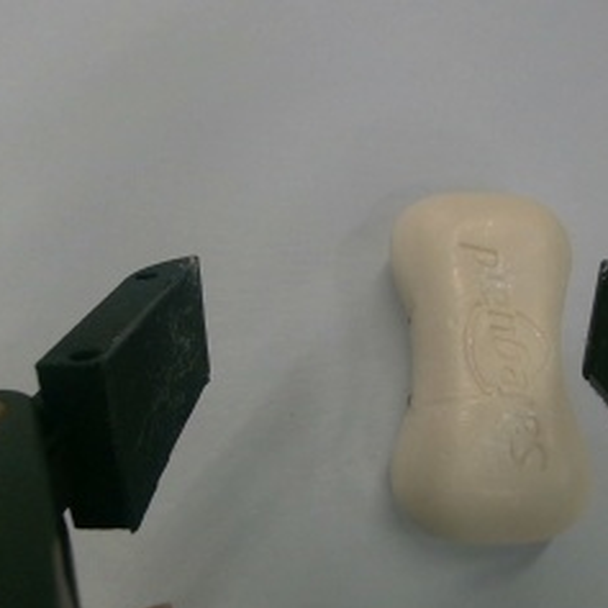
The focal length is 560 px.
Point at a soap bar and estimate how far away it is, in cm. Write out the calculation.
Pixel: (486, 373)
Edges: (488, 193), (488, 542)
Apparent span = 542 − 193 = 349 px
Actual span ≈ 8.9 cm
Distance = focal length × actual span / apparent span = 560 × 8.9 / 349 = 14.3 cm
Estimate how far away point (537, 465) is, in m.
0.130
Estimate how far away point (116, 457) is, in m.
0.073
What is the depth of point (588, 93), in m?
0.192
